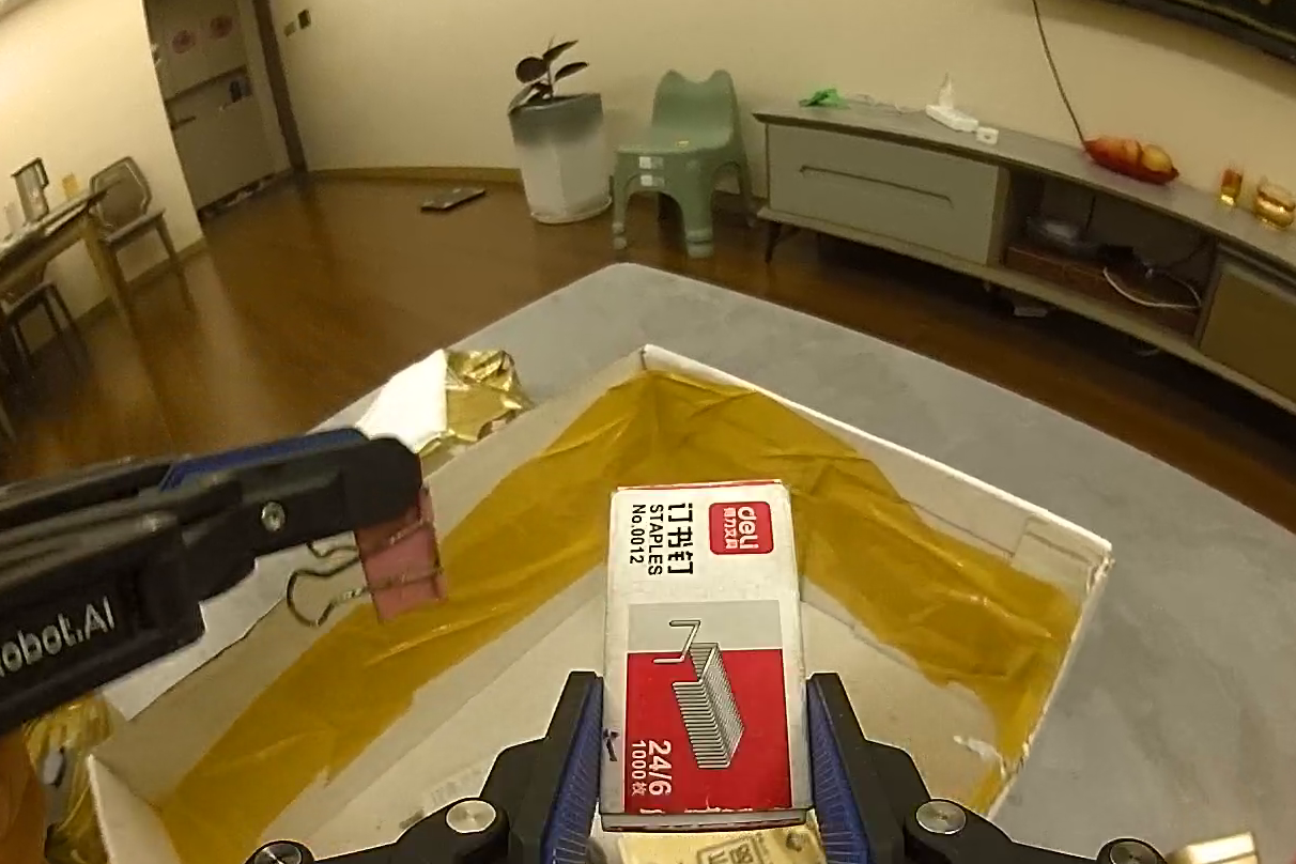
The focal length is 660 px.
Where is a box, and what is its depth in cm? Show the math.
Position in the image: (703, 590)
Endpoints: (604, 658), (801, 654)
Size in pixels = √((801 - 604)² + (658 - 654)²) = 197 px
Real size ≈ 3.6 cm
Depth = focal length × real size / size in pixels = 660 × 3.6 / 197 = 12.1 cm
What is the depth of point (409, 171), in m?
3.166
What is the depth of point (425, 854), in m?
0.068
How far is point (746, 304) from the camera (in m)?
0.590
